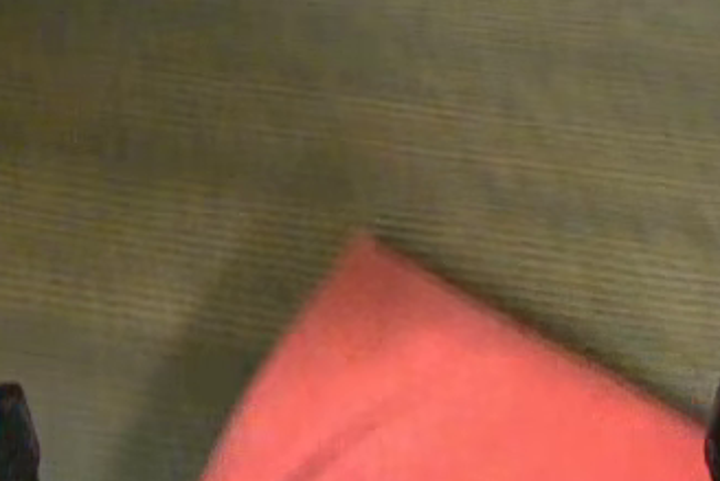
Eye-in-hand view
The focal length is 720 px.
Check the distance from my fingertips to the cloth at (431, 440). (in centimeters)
7.4
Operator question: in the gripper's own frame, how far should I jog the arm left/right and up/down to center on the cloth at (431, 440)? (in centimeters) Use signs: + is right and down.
1.3, 5.5
